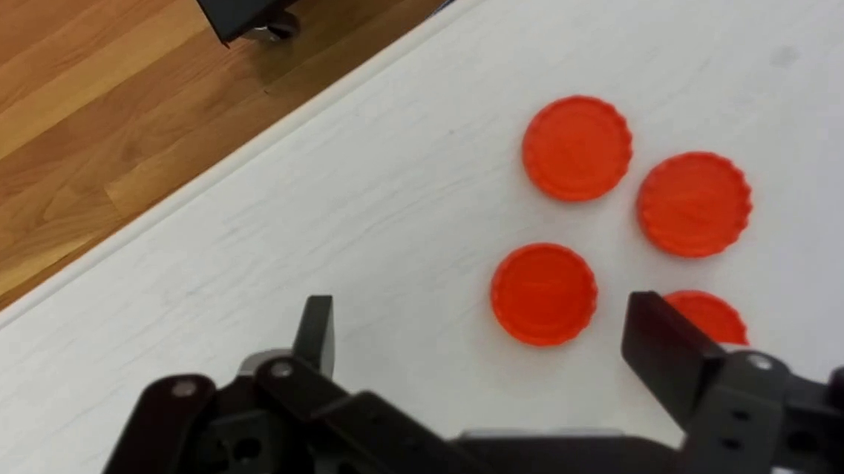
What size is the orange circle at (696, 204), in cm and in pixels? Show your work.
Physical size ≈ 3.2 cm
Edges: (638, 204), (750, 204)
Apparent size = 750 - 638 = 112 px
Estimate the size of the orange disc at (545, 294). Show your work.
Physical size ≈ 3.2 cm
Edges: (491, 294), (597, 294)
Apparent size = 597 - 491 = 106 px
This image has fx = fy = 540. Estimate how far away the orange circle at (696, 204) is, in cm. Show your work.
Distance from the camera = focal length × physical size / apparent size = 540 × 3.2 / 112 = 15.4 cm
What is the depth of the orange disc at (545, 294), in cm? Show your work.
Distance from the camera = focal length × physical size / apparent size = 540 × 3.2 / 106 = 16.3 cm
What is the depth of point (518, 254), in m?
0.166
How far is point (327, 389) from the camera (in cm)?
10.6
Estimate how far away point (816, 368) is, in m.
0.168
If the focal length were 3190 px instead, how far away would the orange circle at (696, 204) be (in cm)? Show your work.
Distance from the camera = focal length × physical size / apparent size = 3190 × 3.2 / 112 = 91.1 cm
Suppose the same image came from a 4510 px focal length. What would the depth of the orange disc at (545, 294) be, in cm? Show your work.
Distance from the camera = focal length × physical size / apparent size = 4510 × 3.2 / 106 = 136.2 cm
